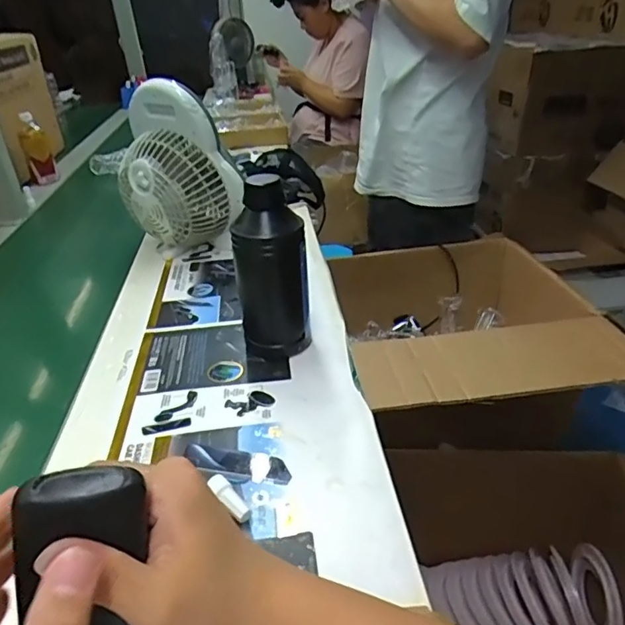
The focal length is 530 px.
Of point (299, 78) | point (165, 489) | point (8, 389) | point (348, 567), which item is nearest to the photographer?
point (165, 489)

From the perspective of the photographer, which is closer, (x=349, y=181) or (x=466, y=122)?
(x=466, y=122)

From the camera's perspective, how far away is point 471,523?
111.8cm

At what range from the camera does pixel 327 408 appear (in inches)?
23.34

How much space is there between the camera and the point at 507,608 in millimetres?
1021

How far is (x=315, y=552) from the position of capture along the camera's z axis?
440 millimetres

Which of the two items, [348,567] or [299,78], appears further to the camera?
[299,78]

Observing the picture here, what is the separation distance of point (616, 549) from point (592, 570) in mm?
64

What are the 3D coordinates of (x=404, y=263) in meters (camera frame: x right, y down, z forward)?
(0.223, -0.119, 1.276)

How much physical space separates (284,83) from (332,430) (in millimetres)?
2111

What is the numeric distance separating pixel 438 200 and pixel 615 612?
90.9 cm

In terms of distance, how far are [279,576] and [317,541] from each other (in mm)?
160

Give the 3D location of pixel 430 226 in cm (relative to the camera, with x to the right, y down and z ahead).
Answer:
(29.8, -21.7, 134.3)

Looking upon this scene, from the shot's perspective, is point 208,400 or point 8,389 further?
point 8,389

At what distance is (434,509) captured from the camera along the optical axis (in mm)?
1117

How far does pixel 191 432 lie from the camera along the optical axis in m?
0.564

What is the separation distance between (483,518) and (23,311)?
3.829 feet

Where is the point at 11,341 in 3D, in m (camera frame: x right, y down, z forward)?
(-0.729, 0.071, 1.282)

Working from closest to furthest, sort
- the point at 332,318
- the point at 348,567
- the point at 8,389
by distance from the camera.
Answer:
the point at 348,567 → the point at 332,318 → the point at 8,389

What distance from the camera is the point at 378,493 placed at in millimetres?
484

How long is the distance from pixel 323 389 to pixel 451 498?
2.053 feet

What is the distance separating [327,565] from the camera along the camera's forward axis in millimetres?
433

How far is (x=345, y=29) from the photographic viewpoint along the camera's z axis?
211.3 cm
